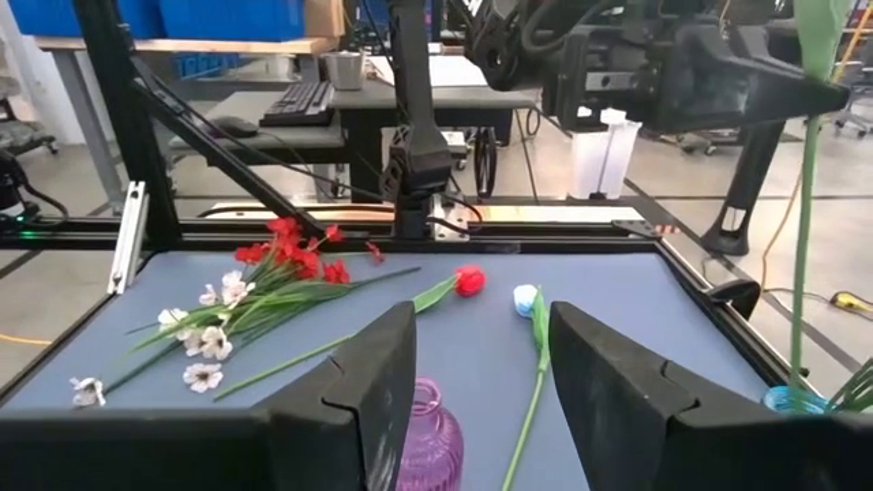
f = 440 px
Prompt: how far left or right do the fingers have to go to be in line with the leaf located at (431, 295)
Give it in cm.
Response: 2.4 left

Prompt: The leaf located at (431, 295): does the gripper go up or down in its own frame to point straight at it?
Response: down

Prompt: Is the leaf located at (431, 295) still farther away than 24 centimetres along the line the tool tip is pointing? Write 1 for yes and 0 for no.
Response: 1

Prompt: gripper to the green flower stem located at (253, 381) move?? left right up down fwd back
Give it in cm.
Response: 19.4 left, 21.4 down, 25.4 forward

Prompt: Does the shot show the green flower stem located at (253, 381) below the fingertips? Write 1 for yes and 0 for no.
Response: 1

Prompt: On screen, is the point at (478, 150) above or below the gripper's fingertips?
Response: above

